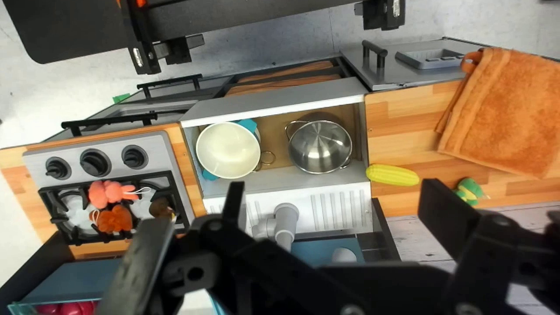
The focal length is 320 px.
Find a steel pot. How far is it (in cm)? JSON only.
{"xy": [320, 146], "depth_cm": 64.5}
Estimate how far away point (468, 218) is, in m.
0.117
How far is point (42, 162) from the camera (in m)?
0.608
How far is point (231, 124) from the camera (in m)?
0.581
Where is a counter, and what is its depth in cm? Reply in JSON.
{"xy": [400, 115], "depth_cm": 53.6}
